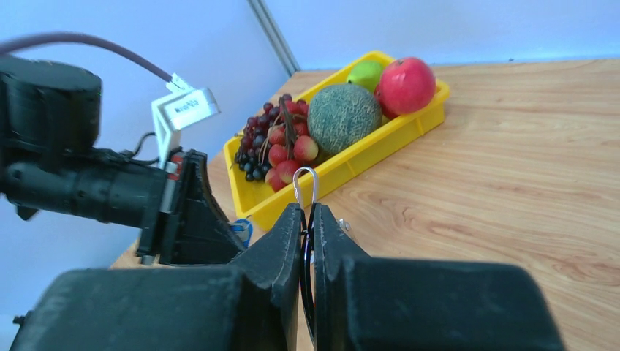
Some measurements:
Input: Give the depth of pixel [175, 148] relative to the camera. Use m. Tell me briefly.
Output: Roughly 0.269 m.
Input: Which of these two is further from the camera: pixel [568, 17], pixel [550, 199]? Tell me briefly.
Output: That would be pixel [568, 17].
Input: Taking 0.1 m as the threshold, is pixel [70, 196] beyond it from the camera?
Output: yep
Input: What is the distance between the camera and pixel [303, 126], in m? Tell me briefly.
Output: Depth: 0.528 m.
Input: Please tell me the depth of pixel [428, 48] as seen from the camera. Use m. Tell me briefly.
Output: Roughly 0.628 m from the viewpoint.
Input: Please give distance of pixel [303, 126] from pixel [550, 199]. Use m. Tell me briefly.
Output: roughly 0.349 m
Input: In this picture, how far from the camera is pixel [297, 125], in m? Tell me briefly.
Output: 0.525 m, roughly.
